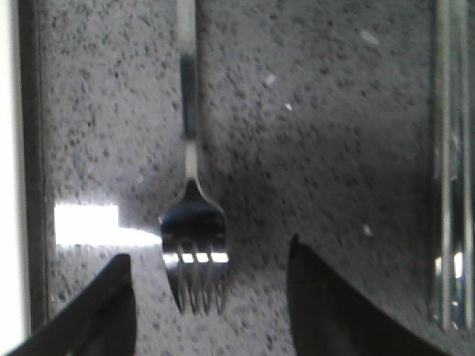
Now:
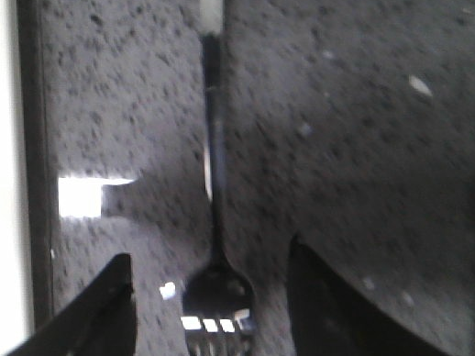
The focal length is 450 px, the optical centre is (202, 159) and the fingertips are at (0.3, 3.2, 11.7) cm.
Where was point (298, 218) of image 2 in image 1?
[265, 160]
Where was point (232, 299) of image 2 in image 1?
[206, 227]
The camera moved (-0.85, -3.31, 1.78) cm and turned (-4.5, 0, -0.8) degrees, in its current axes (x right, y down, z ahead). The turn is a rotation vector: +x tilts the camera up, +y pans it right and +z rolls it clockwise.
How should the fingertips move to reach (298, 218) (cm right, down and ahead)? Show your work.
Match in image 1: (265, 160)
Lens distortion: small
Without the rotation = (265, 160) rotated by (4.5, 0, 0.8) degrees = (265, 125)
Disparity in y = 125 - 218 = -93 px
Pixels from centre = 125 - 159 = -34 px
Depth = (focal length * move down - pixels from centre * move ahead) / disparity = (450 * (-3.31) - (-34) * 1.78) / (-93) = (-1489.5 - (-60.52)) / (-93) = -1428.98 / (-93) = 15.4 cm
Right of the camera = (x - centre x) * depth / focal length = (298 - 202) * 15.4 / 450 = 3.3 cm
Down from the camera = (y - centre y) * depth / focal length = (218 - 159) * 15.4 / 450 = 2.0 cm
Offset = (right, down, depth) - fingertips = (3.3, 2.0, 15.4) - (0.3, 3.2, 11.7) = (3.0, -1.2, 3.7) cm
Between the fingers? no
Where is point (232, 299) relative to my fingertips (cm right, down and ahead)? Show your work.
Match in image 1: (206, 227)
Lens distortion: small
Without the rotation = (206, 227) rotated by (4.5, 0, 0.8) degrees = (205, 191)
Disparity in y = 191 - 299 = -108 px
Pixels from centre = 191 - 159 = 32 px
Depth = (focal length * move down - pixels from centre * move ahead) / disparity = (450 * (-3.31) - 32 * 1.78) / (-108) = (-1489.5 - 56.96) / (-108) = -1546.46 / (-108) = 14.3 cm
Right of the camera = (x - centre x) * depth / focal length = (232 - 202) * 14.3 / 450 = 1.0 cm
Down from the camera = (y - centre y) * depth / focal length = (299 - 159) * 14.3 / 450 = 4.4 cm
Offset = (right, down, depth) - fingertips = (1.0, 4.4, 14.3) - (0.3, 3.2, 11.7) = (0.7, 1.2, 2.6) cm
Between the fingers? no
